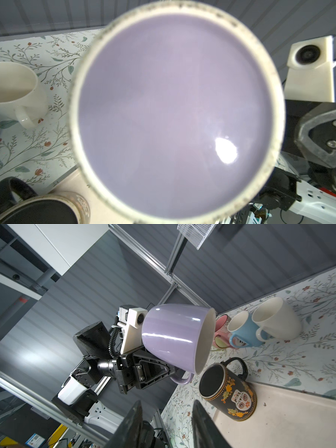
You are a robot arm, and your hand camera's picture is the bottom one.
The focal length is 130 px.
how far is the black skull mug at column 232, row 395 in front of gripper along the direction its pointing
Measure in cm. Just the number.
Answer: 14.9
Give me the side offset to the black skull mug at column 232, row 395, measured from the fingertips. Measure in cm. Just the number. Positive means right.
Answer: 16.2
